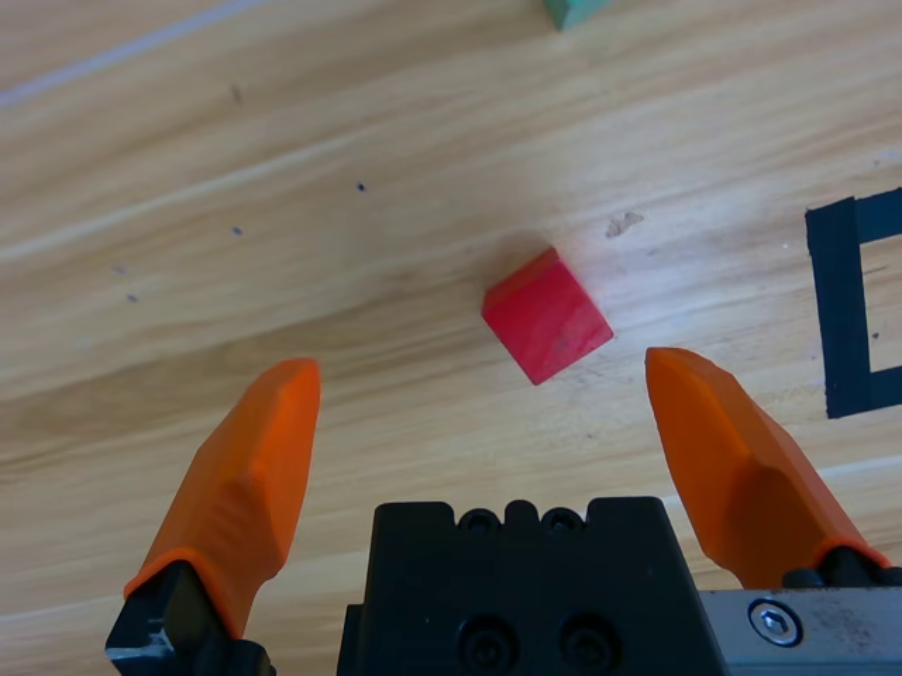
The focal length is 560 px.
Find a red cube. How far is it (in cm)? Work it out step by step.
Position in the image: (547, 317)
Edges: (504, 346), (584, 290)
Apparent span = sqrt((584 - 504)^2 + (346 - 290)^2) = 98 px
Real span: about 4.0 cm
Distance from the camera = focal length * real span / apparent span = 560 * 4.0 / 98 = 22.9 cm
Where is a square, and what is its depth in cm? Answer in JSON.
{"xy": [846, 310], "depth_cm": 25.2}
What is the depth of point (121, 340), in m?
0.298
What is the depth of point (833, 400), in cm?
26.6
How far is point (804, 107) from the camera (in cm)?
23.0
